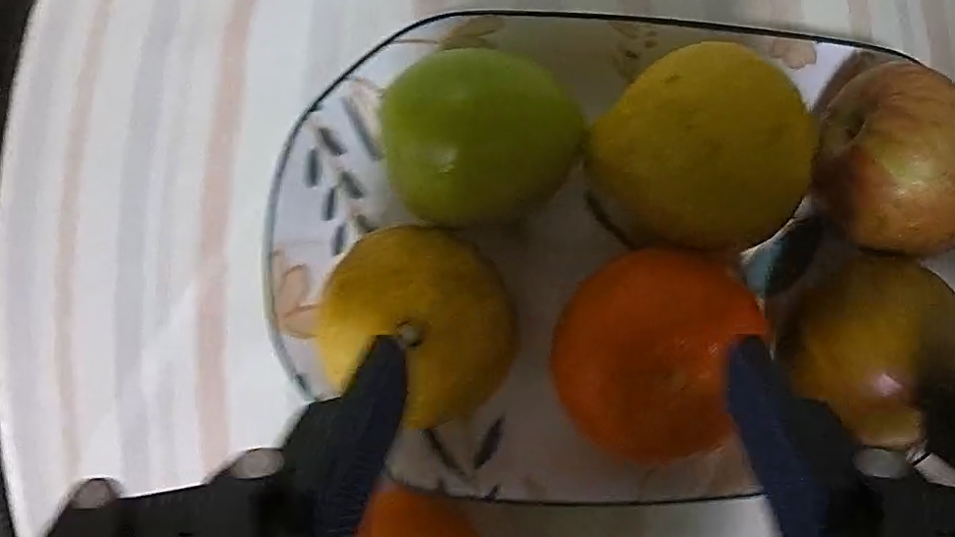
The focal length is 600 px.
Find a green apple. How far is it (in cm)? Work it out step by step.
Position in the image: (477, 135)
Endpoints: (381, 151), (585, 117)
Apparent span = √((585 − 381)² + (151 − 117)²) = 207 px
Physical span ≈ 5.9 cm
Distance from the camera = focal length × physical span ÷ apparent span = 600 × 5.9 ÷ 207 = 17.1 cm
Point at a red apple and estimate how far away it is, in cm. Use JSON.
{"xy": [902, 157], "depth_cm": 15.7}
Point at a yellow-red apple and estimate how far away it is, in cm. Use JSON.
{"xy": [878, 343], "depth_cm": 14.4}
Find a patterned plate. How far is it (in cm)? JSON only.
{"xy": [326, 146], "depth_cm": 19.0}
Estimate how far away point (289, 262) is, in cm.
18.1
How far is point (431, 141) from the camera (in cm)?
15.8
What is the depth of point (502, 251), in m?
0.203
